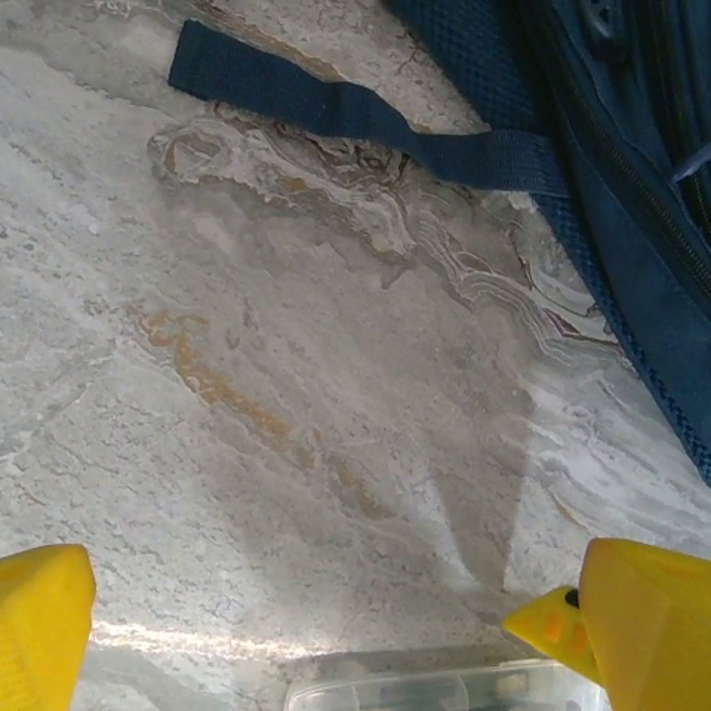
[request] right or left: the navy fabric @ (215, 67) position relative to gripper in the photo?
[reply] Left
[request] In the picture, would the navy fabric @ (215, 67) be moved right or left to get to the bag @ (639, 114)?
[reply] Right
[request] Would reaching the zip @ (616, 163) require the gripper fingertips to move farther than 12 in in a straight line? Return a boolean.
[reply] False
